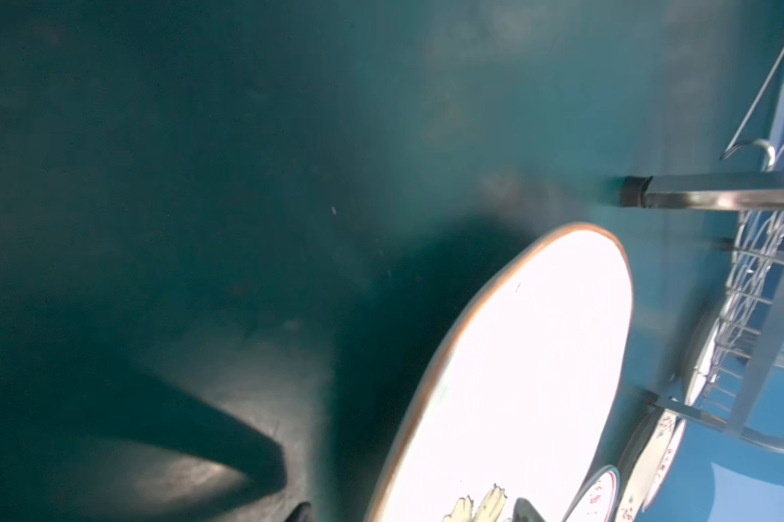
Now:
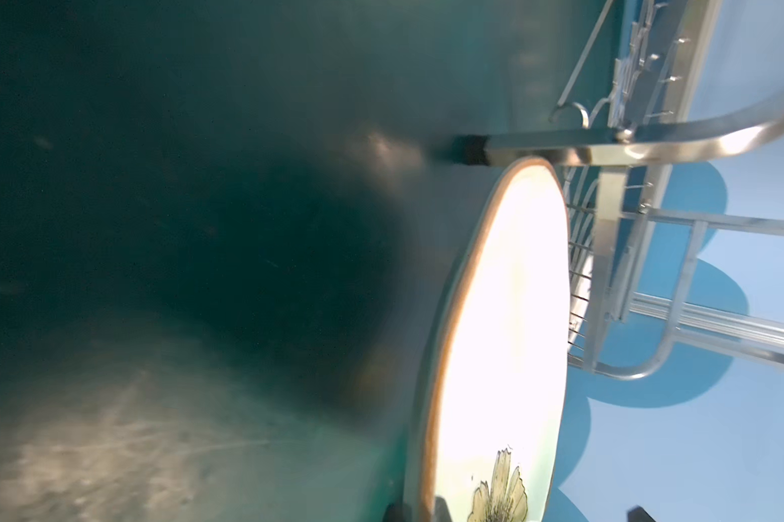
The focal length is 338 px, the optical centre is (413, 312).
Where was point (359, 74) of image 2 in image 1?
[543, 128]
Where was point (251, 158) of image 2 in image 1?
[453, 211]
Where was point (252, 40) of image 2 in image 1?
[470, 111]
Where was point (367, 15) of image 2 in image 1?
[557, 75]
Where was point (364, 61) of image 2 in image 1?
[548, 116]
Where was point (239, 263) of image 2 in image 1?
[429, 303]
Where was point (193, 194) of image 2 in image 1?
[410, 244]
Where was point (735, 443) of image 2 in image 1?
out of view
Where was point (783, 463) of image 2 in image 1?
out of view
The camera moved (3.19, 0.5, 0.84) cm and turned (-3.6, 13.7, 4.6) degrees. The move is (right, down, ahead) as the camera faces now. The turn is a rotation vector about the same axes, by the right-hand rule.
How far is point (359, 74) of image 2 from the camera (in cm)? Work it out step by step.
In image 1: (543, 128)
Lens distortion: small, but non-square pixels can throw off triangulation
Depth ≈ 12.2 cm
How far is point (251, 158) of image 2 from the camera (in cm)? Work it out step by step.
In image 1: (453, 211)
Lens distortion: small, but non-square pixels can throw off triangulation
Depth ≈ 10.0 cm
